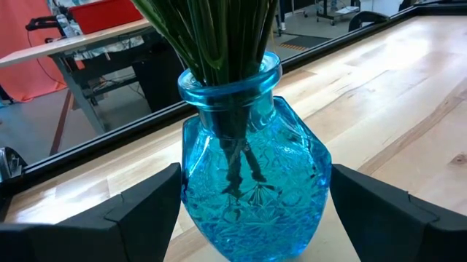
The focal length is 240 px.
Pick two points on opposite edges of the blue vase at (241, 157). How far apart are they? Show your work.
Actual span ≈ 6.5 cm
Endpoints: (182, 159), (329, 155)
Apparent span = √((329 - 182)² + (159 - 155)²) = 147 px
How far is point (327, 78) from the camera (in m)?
0.37
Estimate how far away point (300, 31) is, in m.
3.94
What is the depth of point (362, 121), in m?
0.27
